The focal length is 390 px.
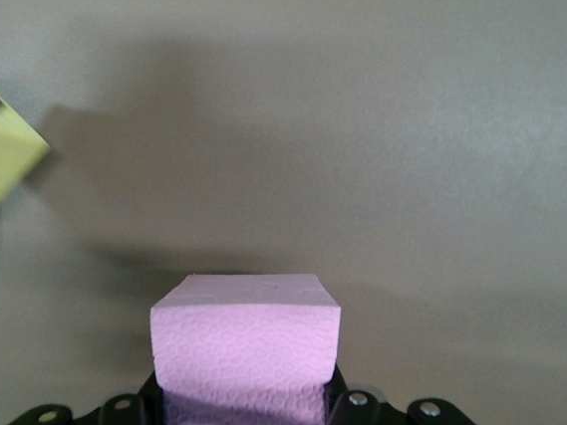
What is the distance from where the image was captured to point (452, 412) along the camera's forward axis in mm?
104

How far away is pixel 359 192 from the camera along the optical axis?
246 millimetres

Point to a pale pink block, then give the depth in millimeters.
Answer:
(245, 343), 121 millimeters

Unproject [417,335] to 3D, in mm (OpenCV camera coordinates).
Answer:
(85, 79, 245)

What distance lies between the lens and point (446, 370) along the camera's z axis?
244 mm

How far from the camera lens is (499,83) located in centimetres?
23.4

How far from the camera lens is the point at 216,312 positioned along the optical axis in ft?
0.395

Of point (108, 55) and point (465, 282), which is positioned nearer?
point (465, 282)

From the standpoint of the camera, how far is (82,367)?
0.274 m

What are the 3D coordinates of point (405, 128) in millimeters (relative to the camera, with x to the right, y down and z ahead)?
(75, -52, 242)

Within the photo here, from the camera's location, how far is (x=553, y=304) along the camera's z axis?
235 millimetres

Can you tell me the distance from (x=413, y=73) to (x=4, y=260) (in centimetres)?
31.2

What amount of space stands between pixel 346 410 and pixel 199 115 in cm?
20.5

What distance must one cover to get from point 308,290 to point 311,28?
17.6 centimetres

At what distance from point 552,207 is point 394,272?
0.101 m

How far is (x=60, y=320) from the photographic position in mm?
274

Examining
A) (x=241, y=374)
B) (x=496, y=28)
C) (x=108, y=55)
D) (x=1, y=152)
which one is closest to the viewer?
(x=241, y=374)

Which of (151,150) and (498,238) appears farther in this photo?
(151,150)
